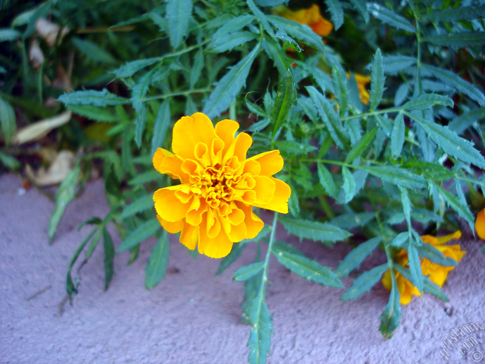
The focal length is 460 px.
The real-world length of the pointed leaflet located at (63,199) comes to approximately 3.0 cm.
